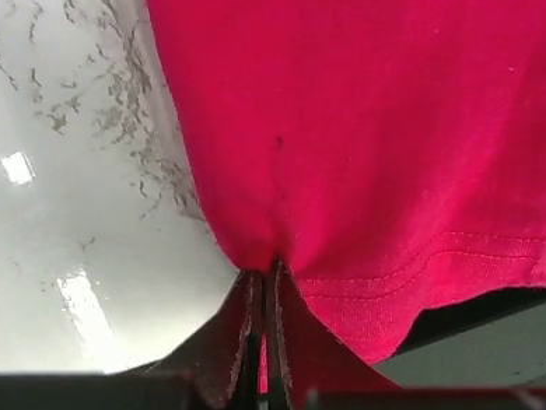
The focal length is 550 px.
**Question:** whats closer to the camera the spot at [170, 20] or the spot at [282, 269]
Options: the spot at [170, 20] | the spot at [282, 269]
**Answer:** the spot at [170, 20]

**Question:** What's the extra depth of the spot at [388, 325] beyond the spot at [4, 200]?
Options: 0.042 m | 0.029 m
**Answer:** 0.042 m

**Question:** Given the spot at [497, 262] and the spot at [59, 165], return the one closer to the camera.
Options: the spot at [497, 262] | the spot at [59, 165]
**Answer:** the spot at [59, 165]

